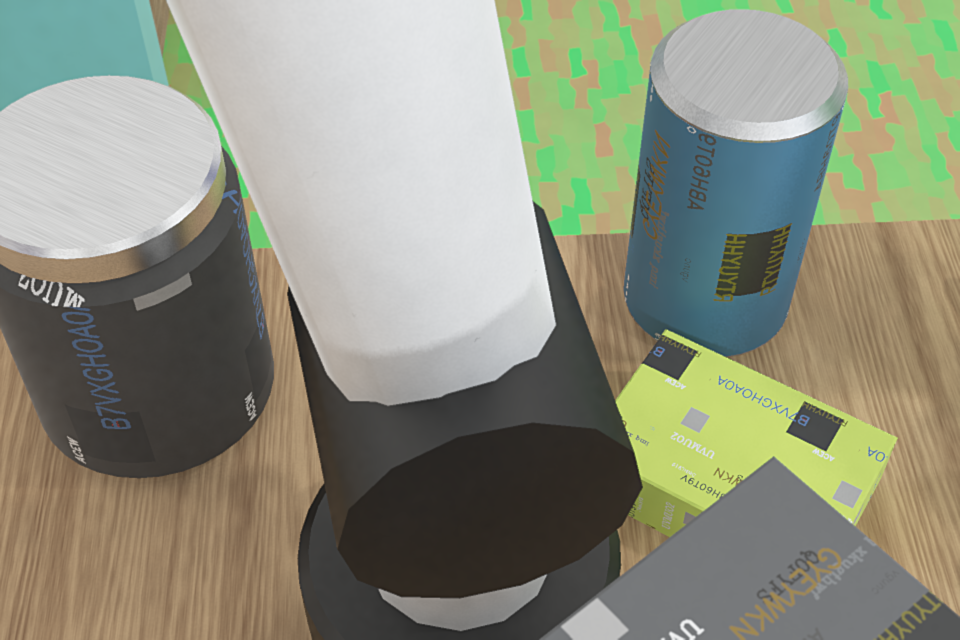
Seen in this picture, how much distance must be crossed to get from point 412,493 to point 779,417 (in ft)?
0.635

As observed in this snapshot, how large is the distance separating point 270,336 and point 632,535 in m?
0.163

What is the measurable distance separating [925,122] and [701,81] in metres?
1.670

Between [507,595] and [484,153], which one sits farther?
[507,595]

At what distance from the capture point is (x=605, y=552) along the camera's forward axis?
43.9 centimetres

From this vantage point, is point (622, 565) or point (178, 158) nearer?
point (178, 158)

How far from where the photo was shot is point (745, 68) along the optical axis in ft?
1.497

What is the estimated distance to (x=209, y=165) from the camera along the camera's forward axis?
428 mm

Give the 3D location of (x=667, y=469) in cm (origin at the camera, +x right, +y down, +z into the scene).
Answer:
(6.4, 5.1, 46.8)

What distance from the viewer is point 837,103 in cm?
44.9

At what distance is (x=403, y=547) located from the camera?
350mm

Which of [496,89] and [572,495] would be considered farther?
[572,495]

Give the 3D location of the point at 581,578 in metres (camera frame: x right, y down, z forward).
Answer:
(0.032, 0.082, 0.433)

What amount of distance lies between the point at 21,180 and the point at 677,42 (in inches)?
8.61

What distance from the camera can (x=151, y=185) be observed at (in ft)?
1.386

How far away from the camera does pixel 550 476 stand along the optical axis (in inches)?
13.41

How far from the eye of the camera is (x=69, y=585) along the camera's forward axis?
0.471 metres
